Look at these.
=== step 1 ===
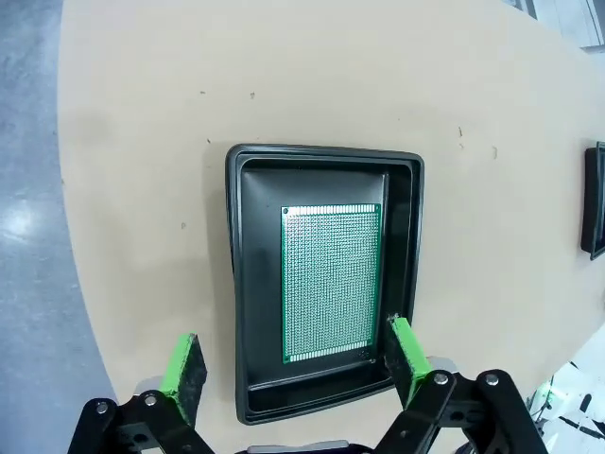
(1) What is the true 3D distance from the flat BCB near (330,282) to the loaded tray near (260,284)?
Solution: 2.2 in
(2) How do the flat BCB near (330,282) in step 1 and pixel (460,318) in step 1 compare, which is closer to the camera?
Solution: the flat BCB near (330,282) in step 1
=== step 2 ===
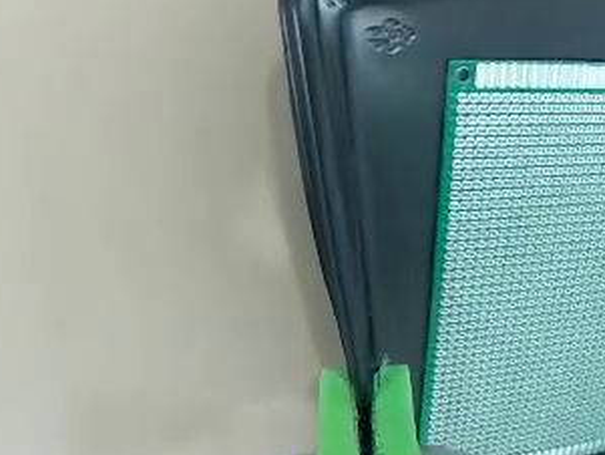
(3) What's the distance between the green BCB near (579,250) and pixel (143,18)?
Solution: 4.1 in
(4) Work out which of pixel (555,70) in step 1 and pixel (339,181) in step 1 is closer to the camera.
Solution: pixel (339,181) in step 1
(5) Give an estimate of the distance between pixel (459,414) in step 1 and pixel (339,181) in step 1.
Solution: 7.0 in
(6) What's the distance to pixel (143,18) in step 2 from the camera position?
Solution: 5.0 in
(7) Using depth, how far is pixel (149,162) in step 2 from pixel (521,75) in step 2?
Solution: 2.9 in
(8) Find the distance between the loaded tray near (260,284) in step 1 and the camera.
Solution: 9.0 in
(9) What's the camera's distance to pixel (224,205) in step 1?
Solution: 8.3 in
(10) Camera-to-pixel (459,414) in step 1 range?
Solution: 3.6 in
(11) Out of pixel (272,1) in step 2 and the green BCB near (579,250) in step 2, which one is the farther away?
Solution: the green BCB near (579,250) in step 2
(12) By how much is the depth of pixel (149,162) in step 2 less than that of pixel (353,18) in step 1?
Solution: 3.3 in
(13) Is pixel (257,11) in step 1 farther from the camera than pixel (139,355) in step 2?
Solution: yes
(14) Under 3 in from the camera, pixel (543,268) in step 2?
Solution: no
